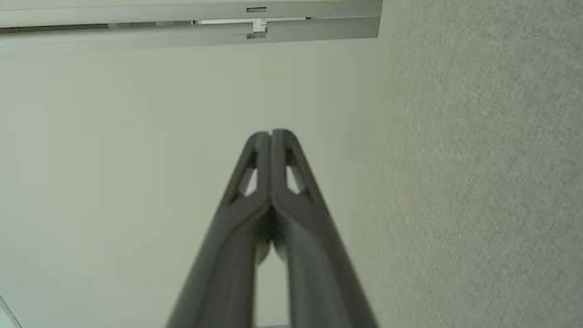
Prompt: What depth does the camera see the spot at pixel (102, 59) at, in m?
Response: 0.723m.

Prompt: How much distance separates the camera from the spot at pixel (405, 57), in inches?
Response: 13.0in or so.

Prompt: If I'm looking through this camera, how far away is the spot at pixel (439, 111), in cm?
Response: Roughly 27.6cm from the viewpoint.

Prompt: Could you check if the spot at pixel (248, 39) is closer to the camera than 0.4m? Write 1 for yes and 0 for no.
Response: 0

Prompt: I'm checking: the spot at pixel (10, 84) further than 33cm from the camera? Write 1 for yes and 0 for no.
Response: 1

